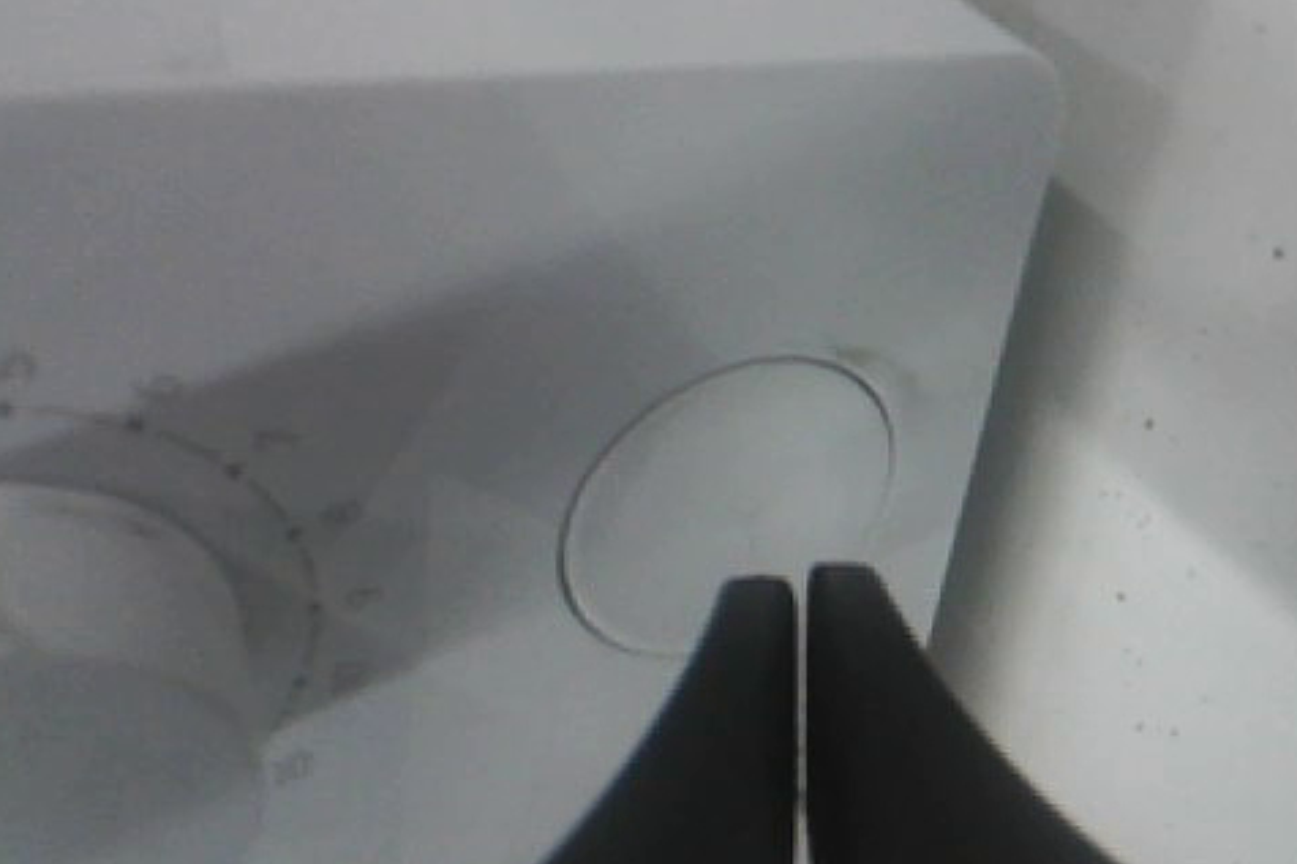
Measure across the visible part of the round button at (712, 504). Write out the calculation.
True span: about 3.4 cm
Opposite edges: (566, 584), (884, 410)
Apparent span = sqrt((884 - 566)^2 + (584 - 410)^2) = 362 px
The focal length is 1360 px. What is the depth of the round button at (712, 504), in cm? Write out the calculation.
Distance = focal length * true span / apparent span = 1360 * 3.4 / 362 = 12.8 cm
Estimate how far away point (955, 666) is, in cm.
18.0
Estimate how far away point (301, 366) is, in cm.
10.0
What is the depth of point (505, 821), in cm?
13.4
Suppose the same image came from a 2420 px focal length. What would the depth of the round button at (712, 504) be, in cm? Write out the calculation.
Distance = focal length * true span / apparent span = 2420 * 3.4 / 362 = 22.7 cm
